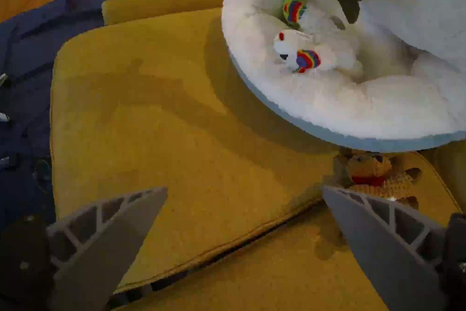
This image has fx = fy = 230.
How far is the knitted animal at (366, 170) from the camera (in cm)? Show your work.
Physical size ~ 12.4 cm
Edge pixels: (339, 163), (413, 184)
Size in the image = sqrt((413 - 339)**2 + (184 - 163)**2) = 77 px
Depth = focal length * physical size / size in the image = 230 * 12.4 / 77 = 37.0 cm
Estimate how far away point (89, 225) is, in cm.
7.1
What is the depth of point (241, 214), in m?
0.345
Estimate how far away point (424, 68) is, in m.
0.281
